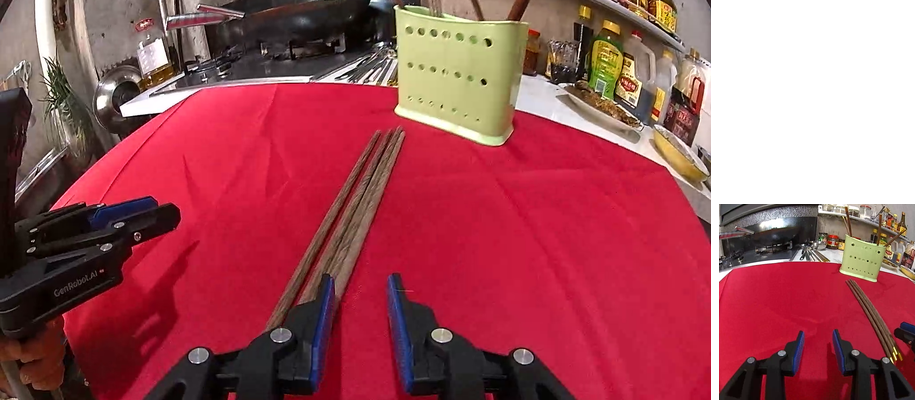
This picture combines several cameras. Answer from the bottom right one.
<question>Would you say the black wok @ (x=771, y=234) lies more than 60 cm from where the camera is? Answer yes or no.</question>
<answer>no</answer>
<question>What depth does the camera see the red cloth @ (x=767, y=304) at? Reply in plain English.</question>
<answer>Roughly 20.0 cm.</answer>
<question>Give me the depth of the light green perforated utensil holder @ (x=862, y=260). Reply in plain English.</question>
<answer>Close to 29.1 cm.</answer>
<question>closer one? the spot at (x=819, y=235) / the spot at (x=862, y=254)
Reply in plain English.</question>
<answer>The spot at (x=862, y=254) sits closer.</answer>
